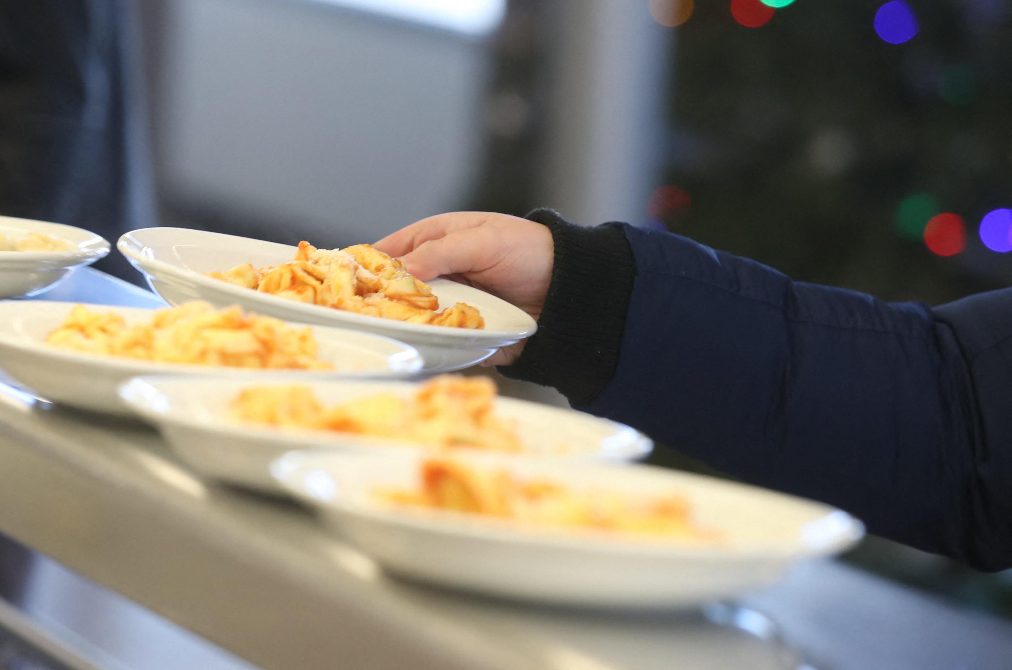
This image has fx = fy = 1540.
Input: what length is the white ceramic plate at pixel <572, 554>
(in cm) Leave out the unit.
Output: 22.5
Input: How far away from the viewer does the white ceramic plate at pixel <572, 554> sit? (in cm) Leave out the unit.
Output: 58.5
